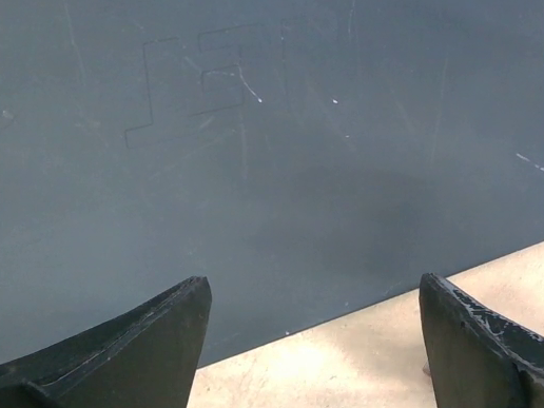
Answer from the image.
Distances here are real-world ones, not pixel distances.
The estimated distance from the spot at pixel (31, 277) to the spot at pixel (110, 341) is 15.7 cm.
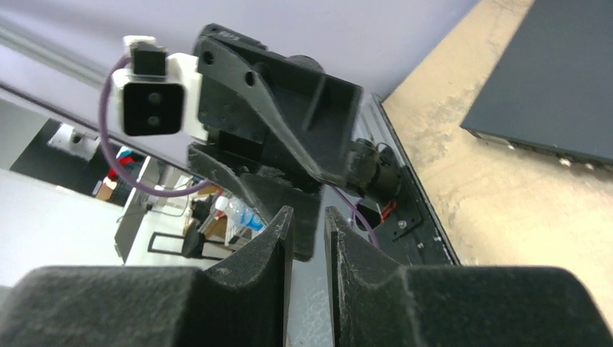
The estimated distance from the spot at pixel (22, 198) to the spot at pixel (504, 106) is 332.9 cm.
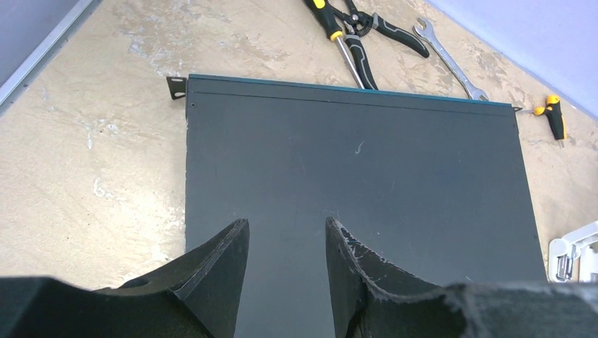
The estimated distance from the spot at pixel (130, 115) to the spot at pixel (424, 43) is 42.3 cm.
